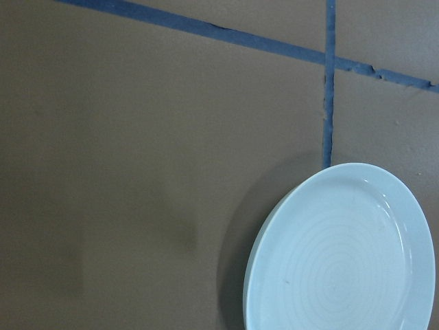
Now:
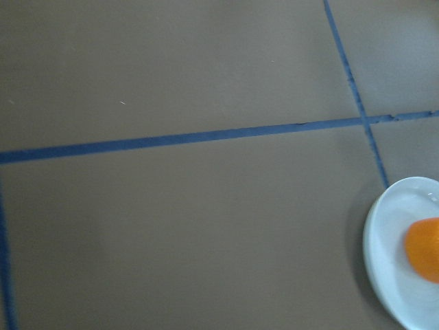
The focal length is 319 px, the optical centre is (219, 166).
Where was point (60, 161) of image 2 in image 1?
out of view
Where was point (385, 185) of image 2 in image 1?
[324, 166]
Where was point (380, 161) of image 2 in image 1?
[330, 129]
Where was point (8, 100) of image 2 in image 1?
out of view
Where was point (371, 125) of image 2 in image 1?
[337, 71]
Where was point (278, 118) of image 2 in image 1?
[180, 2]
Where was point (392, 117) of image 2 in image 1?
[373, 71]
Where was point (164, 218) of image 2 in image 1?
out of view
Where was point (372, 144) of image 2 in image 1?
[327, 100]
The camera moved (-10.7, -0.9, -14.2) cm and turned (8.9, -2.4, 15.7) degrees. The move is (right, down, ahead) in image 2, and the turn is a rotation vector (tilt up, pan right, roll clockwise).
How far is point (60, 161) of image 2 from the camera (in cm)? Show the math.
Match in image 1: out of view, so can't triangulate
Estimated depth: about 27.8 cm
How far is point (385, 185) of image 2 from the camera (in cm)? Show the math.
Match in image 1: (324, 166)
Lens distortion: small
With the camera's turn undone = (324, 166) rotated by (-8.9, 2.4, -15.7) degrees = (342, 185)
Disparity in x = 342 - 385 = -43 px
Pixels from centre = 342 - 219 = 123 px
Depth = (focal length * move right - pixels from centre * move ahead) / disparity = (319 * (-10.7) - 123 * (-14.2)) / (-43) = (-3413.3 - (-1746.6)) / (-43) = -1666.7 / (-43) = 38.8 cm
